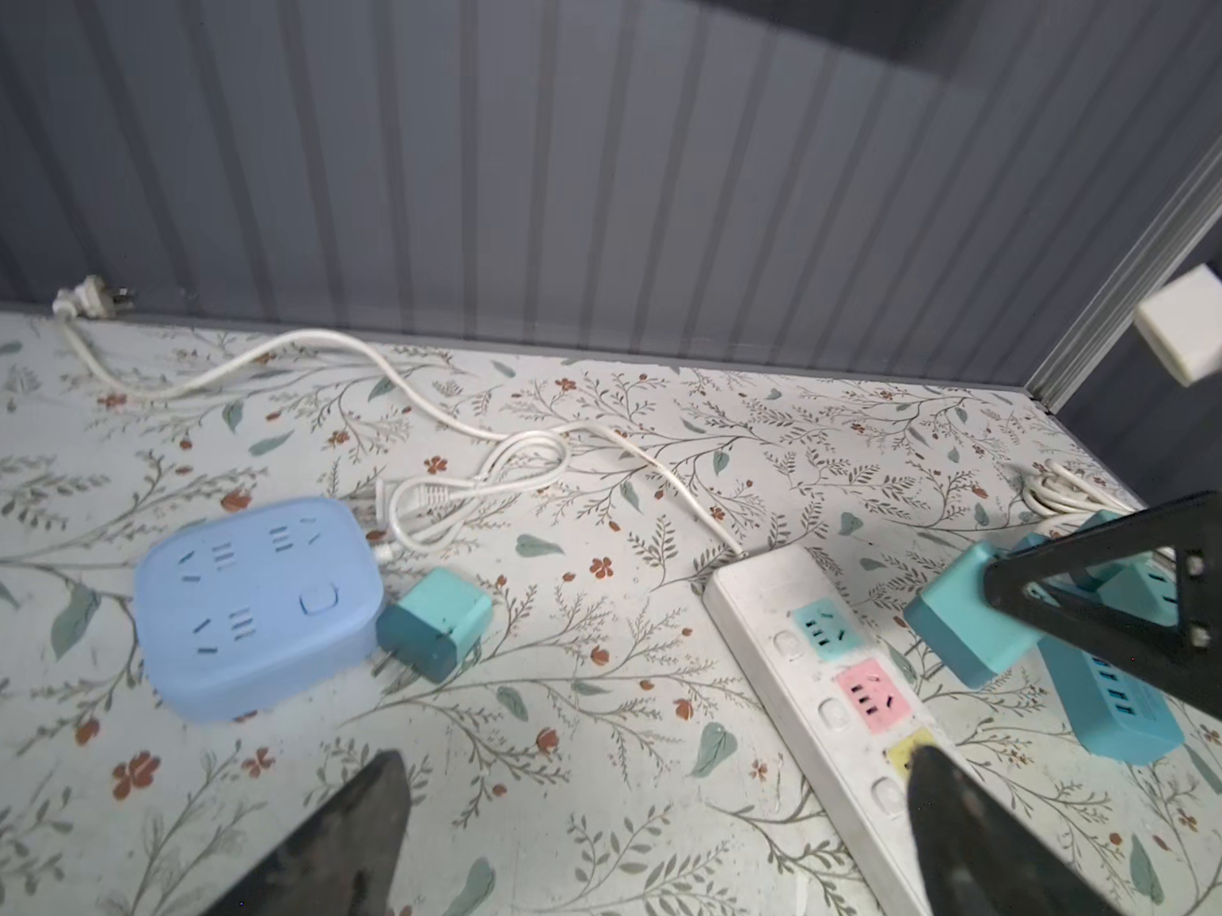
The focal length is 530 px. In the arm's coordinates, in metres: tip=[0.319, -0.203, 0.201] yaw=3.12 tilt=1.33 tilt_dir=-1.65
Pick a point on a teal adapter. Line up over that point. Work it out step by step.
Teal adapter: pixel (436, 619)
Where the gripper would land: below the picture
Gap right in the picture ≈ -0.080 m
Gap up in the picture ≈ 0.129 m
Picture right, in the arm's axes = (cos(yaw), sin(yaw)) = (cos(3.12), sin(3.12)) = (-1.000, 0.022)
Picture up, in the arm's axes = (-sin(yaw), cos(yaw)) = (-0.022, -1.000)
Move = gap right × picture right + gap up × picture up = -0.080 × (-1.000, 0.022) + 0.129 × (-0.022, -1.000) = (0.077, -0.131) m
Target = tip + move = (0.319, -0.203) + (0.077, -0.131) = (0.396, -0.334) m
Length of the move = √(0.077² + (-0.131)²) = 0.152 m
Lined up before moving (within 0.02 m)? 0.152 ≥ 0.02, so no
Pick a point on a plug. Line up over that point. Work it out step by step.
Plug: pixel (959, 615)
Where the gripper would land: below the picture
Gap right in the picture ≈ 0.146 m
Gap up in the picture ≈ 0.095 m
Picture right, in the arm's axes = (cos(yaw), sin(yaw)) = (cos(3.12), sin(3.12)) = (-1.000, 0.022)
Picture up, in the arm's axes = (-sin(yaw), cos(yaw)) = (-0.022, -1.000)
Move = gap right × picture right + gap up × picture up = 0.146 × (-1.000, 0.022) + 0.095 × (-0.022, -1.000) = (-0.148, -0.092) m
Target = tip + move = (0.319, -0.203) + (-0.148, -0.092) = (0.171, -0.295) m
Length of the move = √((-0.148)² + (-0.092)²) = 0.174 m
Lined up before moving (within 0.02 m)? 0.174 ≥ 0.02, so no
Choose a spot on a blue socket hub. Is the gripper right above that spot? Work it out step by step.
Blue socket hub: pixel (258, 607)
Where the gripper would land: below the picture
Gap right in the picture ≈ -0.162 m
Gap up in the picture ≈ 0.122 m
Picture right, in the arm's axes = (cos(yaw), sin(yaw)) = (cos(3.12), sin(3.12)) = (-1.000, 0.022)
Picture up, in the arm's axes = (-sin(yaw), cos(yaw)) = (-0.022, -1.000)
Move = gap right × picture right + gap up × picture up = -0.162 × (-1.000, 0.022) + 0.122 × (-0.022, -1.000) = (0.159, -0.126) m
Target = tip + move = (0.319, -0.203) + (0.159, -0.126) = (0.478, -0.329) m
Length of the move = √(0.159² + (-0.126)²) = 0.203 m
Lined up (within 0.02 m)? 0.203 ≥ 0.02, so no
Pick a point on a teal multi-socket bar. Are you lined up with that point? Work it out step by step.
Teal multi-socket bar: pixel (1105, 698)
Where the gripper would land: below the picture
Gap right in the picture ≈ 0.330 m
Gap up in the picture ≈ 0.130 m
Picture right, in the arm's axes = (cos(yaw), sin(yaw)) = (cos(3.12), sin(3.12)) = (-1.000, 0.022)
Picture up, in the arm's axes = (-sin(yaw), cos(yaw)) = (-0.022, -1.000)
Move = gap right × picture right + gap up × picture up = 0.330 × (-1.000, 0.022) + 0.130 × (-0.022, -1.000) = (-0.333, -0.123) m
Target = tip + move = (0.319, -0.203) + (-0.333, -0.123) = (-0.014, -0.326) m
Length of the move = √((-0.333)² + (-0.123)²) = 0.355 m
Lined up (within 0.02 m)? 0.355 ≥ 0.02, so no
